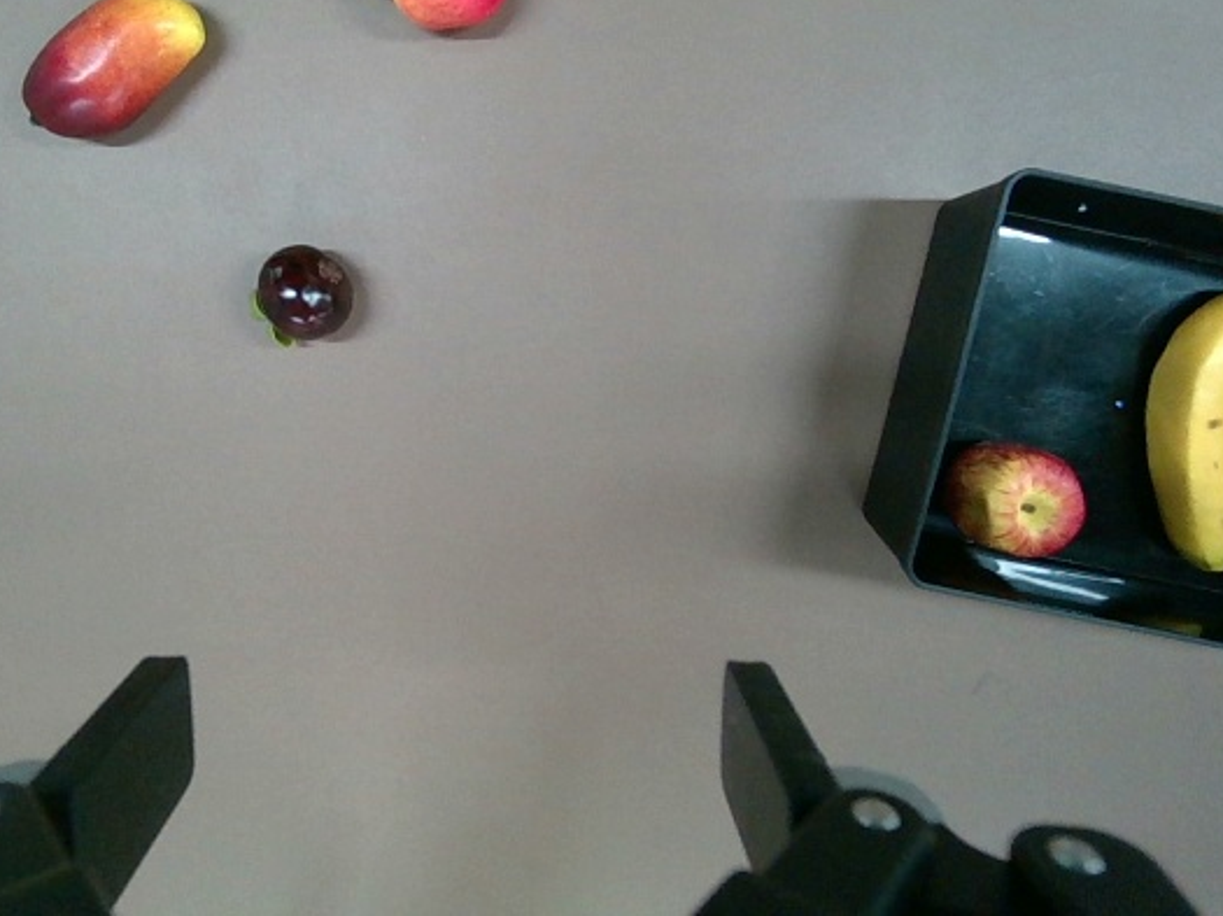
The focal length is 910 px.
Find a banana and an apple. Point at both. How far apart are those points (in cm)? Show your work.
Banana: at (1200, 367), depth ≈ 56.1 cm
Apple: at (1014, 497), depth ≈ 54.2 cm
Difference across the image ≈ 15.1 cm
Depth difference = 56.1 - 54.2 = 1.9 cm
Distance = sqrt(difference across the image^2 + depth difference^2) = sqrt(15.1^2 + 1.9^2) = 15.2 cm
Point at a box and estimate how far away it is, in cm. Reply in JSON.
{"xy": [1061, 280], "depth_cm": 59.2}
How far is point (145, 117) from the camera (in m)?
0.60
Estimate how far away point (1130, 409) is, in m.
0.60
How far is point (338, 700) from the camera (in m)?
0.64
